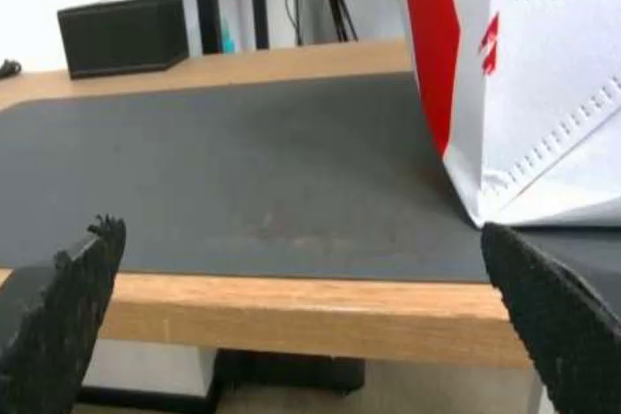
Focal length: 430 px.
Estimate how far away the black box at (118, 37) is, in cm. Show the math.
Actual size ≈ 22.6 cm
Endpoints: (63, 46), (185, 28)
Apparent size = √((185 - 63)² + (46 - 28)²) = 123 px
Distance = focal length × actual size / apparent size = 430 × 22.6 / 123 = 79.0 cm
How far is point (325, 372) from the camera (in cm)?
122.9
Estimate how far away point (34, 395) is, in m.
0.08
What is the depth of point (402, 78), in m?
0.54
